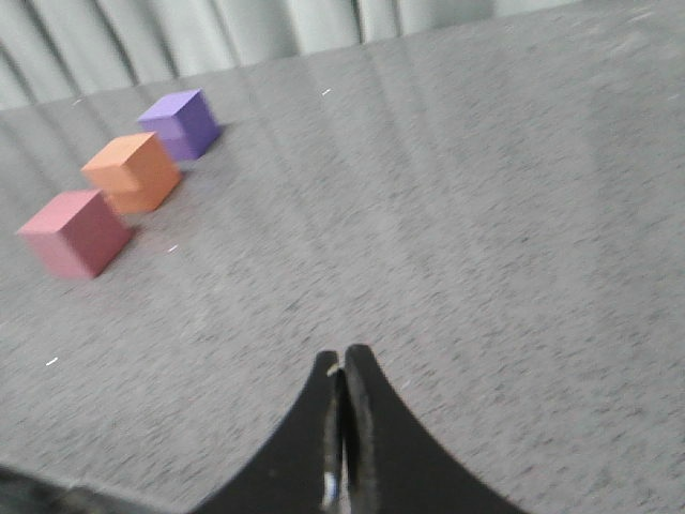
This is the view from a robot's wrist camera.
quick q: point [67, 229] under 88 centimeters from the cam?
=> yes
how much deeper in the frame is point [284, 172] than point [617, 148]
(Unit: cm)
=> From the viewpoint, point [284, 172] is farther than point [617, 148] by approximately 15.8 centimeters.
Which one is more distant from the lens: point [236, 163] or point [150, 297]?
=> Comparing point [236, 163] with point [150, 297], the object at greater depth is point [236, 163].
